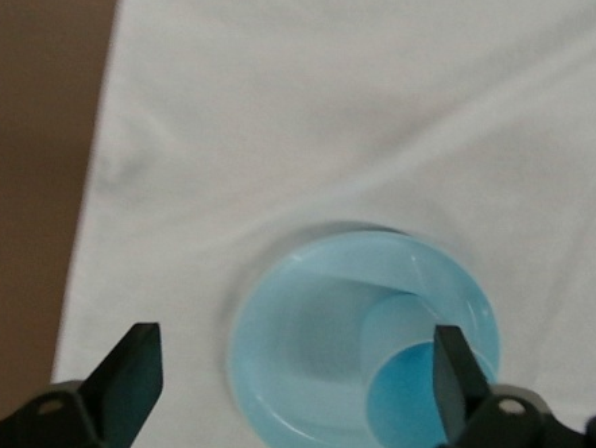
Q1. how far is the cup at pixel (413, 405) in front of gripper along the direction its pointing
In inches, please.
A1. 6.2 in.

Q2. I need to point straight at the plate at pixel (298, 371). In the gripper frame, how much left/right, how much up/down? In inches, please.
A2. It's 0.4 in to the left and 4.0 in down in the gripper's frame.

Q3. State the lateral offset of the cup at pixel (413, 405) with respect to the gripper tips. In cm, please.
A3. Estimate: 6.4 cm to the right.

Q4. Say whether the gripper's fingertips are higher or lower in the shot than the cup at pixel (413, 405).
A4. In the shot, the gripper's fingertips appear higher than the cup at pixel (413, 405).

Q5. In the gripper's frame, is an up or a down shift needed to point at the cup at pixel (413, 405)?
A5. For pointing at the cup at pixel (413, 405), the required vertical shift in the gripper's frame is down.

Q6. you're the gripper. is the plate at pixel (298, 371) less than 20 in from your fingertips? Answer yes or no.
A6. Yes

